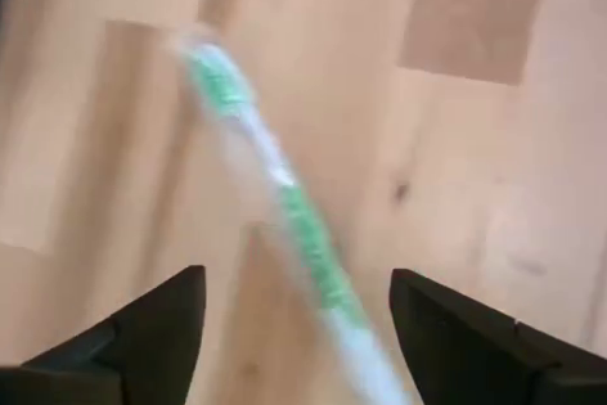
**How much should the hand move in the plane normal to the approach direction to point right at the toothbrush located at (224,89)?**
1.0 in left, 1.7 in up

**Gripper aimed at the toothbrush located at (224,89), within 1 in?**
No

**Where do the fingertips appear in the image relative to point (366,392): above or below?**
Above

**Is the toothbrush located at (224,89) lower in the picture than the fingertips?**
No

